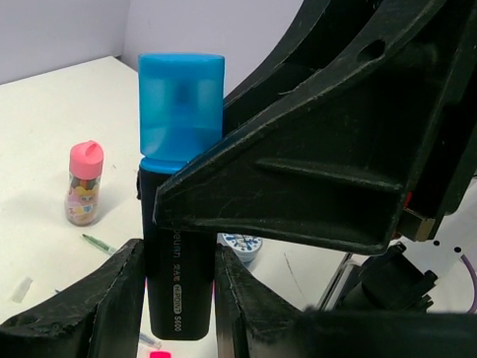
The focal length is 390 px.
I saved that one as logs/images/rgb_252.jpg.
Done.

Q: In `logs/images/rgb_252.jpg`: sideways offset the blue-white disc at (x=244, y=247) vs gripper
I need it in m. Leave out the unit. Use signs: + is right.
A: +0.07
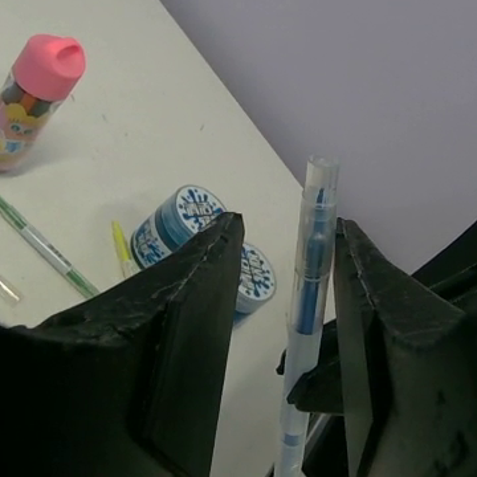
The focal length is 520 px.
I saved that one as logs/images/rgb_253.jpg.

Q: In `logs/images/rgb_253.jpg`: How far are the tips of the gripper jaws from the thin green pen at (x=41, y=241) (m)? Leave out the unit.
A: 0.33
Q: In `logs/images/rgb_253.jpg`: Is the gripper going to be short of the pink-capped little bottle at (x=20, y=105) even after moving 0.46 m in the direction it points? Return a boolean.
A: False
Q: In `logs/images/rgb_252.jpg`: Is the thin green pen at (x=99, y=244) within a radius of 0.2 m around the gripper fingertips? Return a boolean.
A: False
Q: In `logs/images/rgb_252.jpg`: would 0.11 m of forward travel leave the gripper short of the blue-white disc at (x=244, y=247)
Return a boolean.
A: True
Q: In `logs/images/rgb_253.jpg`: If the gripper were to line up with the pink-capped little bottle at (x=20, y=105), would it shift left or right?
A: left
